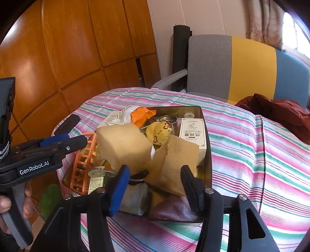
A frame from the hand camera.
Question: Estimate the real-world distance between the orange wrapper located at [141, 114] and the torn tan sponge located at [174, 164]. (Unit: meters)
Answer: 0.176 m

Question: Figure out whether the orange wrapper located at [141, 114] or the paler sponge block located at [124, 145] is nearer the camera.
Answer: the paler sponge block

Question: In the actual world, the printed carton located at [191, 133] is how far from the spot at [188, 38] (meters)?
Answer: 1.054 m

Question: Guess how far the printed carton located at [191, 133] is from the lens. (Unit: meters)
Answer: 0.219 m

